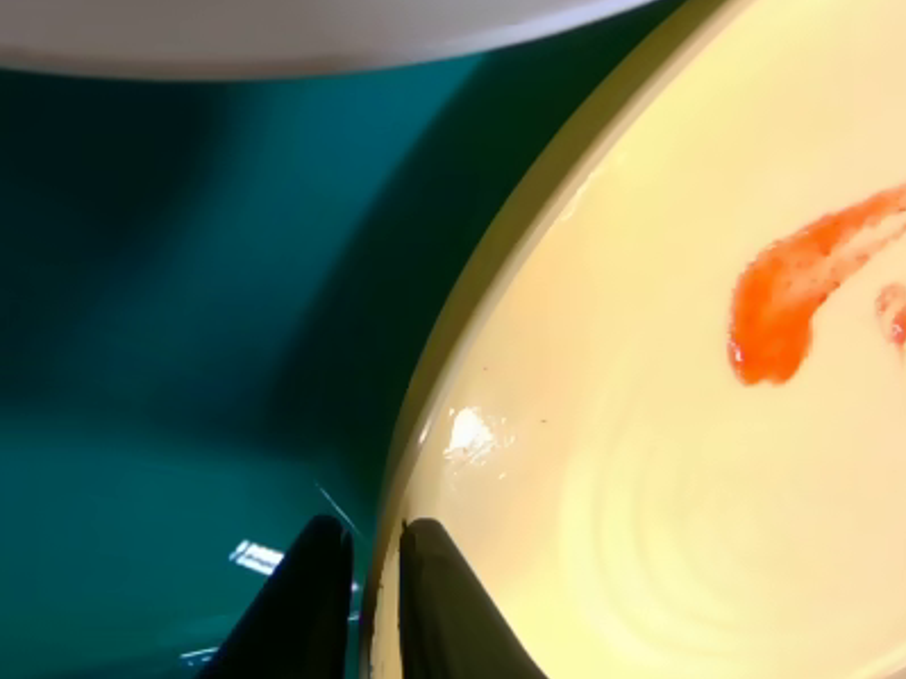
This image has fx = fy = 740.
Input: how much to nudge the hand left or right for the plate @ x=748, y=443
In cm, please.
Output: 6.5 cm right to line up with the plate @ x=748, y=443.
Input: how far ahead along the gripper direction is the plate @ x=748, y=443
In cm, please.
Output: Around 3.2 cm forward.
